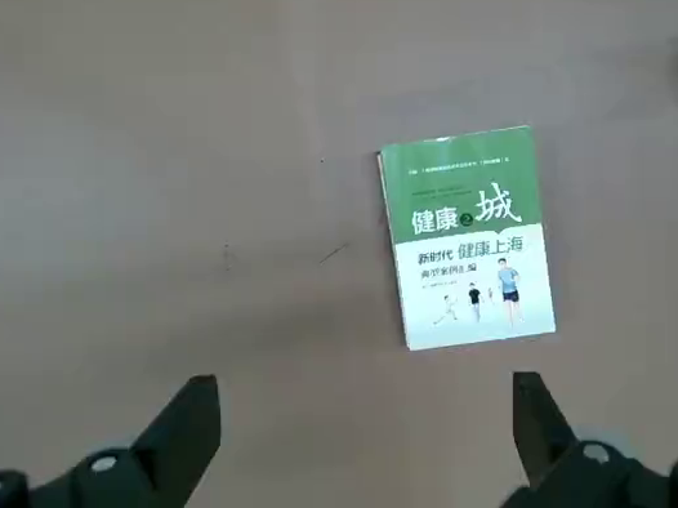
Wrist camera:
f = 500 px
- Move the end effector until it points at the book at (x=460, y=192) — how far in each direction, sideways and vertical? Report lengths in centimeters. Count right and up as positive.
= 8.0, 1.5
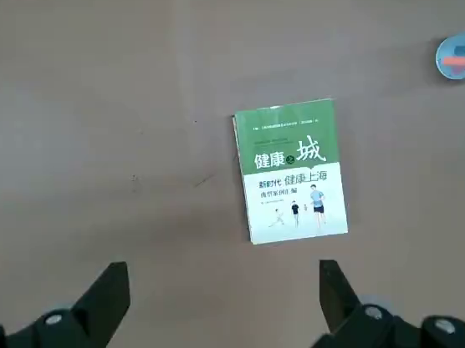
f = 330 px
- Move the end effector until it points at the book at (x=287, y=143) — how far in each direction, sideways and vertical? Report lengths in centimeters. Use signs: + is right and up.
= 8.2, 1.7
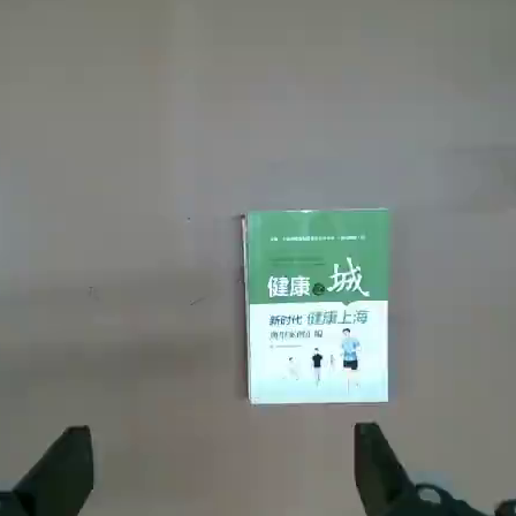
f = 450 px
- Move the end effector until it points at the book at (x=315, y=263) — how far in each direction, sideways and vertical? Report lengths in centimeters. Count right and up as positive.
= 8.5, 1.8
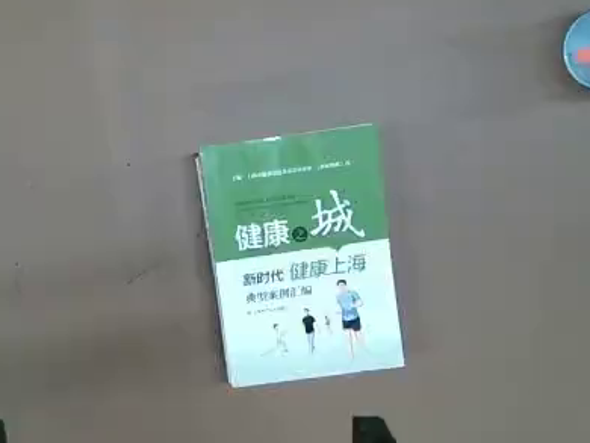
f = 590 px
- Move the end effector until it points at the book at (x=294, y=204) — how far in each direction, sideways and vertical? Report lengths in centimeters. Use signs: + is right and up.
= 8.2, 1.7
